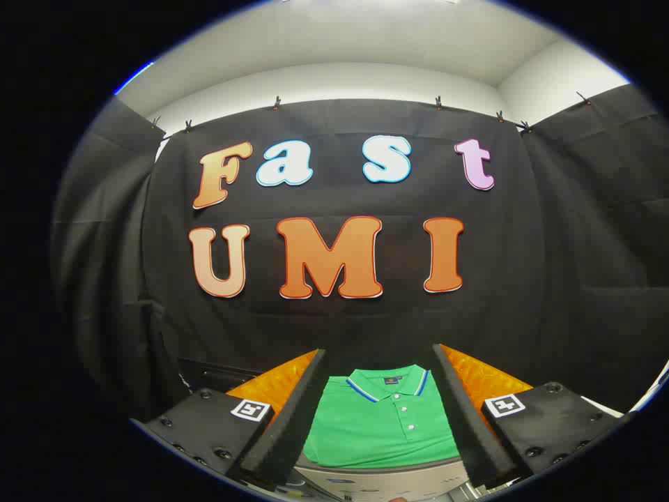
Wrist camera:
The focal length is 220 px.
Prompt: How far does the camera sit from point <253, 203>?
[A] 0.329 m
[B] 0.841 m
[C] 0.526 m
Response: [B] 0.841 m

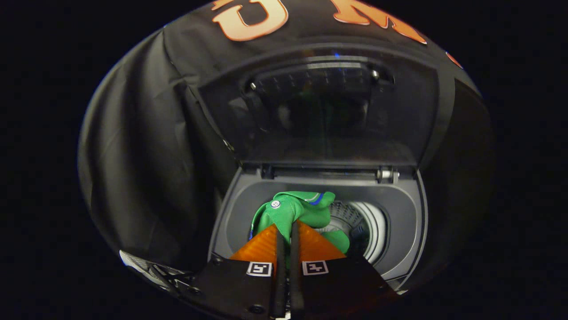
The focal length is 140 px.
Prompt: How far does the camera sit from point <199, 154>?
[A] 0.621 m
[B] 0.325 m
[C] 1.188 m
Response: [A] 0.621 m

